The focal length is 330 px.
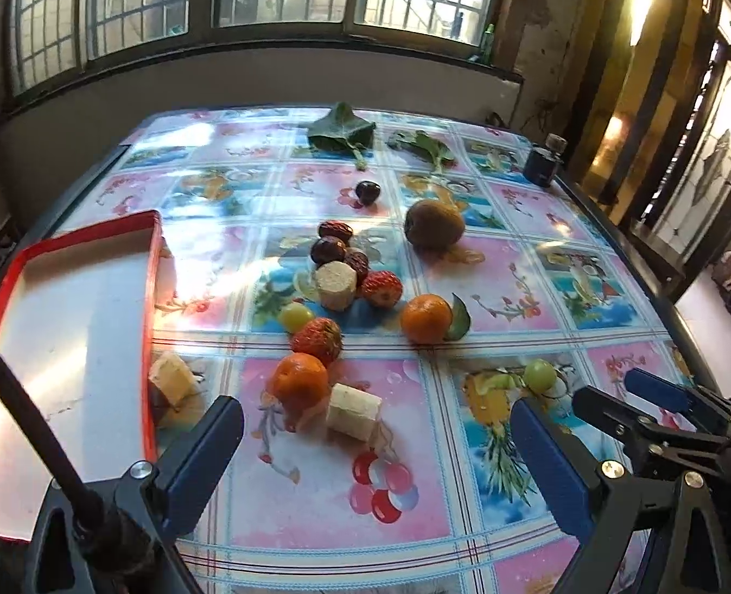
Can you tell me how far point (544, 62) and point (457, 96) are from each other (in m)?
0.460

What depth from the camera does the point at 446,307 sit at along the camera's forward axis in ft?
0.732

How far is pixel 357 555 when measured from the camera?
136mm

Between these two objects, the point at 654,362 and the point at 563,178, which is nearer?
the point at 654,362

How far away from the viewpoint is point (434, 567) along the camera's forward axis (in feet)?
0.434

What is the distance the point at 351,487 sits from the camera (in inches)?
6.45

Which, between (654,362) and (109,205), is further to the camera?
(109,205)

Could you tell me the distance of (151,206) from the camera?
32.4 cm

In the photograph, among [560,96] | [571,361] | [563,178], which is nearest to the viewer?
[571,361]

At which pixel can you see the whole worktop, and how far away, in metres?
(510, 295), 0.286 metres

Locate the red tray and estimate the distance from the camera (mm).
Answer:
[150, 284], 206 mm

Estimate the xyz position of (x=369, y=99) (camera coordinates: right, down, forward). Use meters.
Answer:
(0.009, -0.771, 1.146)

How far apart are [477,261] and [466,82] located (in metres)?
1.207

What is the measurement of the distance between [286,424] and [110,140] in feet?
5.066

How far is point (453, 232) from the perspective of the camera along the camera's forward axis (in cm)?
29.9

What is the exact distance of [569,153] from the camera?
3.908 ft

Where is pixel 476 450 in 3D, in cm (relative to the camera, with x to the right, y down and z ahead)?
(6.9, 9.6, 18.5)

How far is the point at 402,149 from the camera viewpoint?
1.602 ft

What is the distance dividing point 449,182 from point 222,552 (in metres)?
0.460
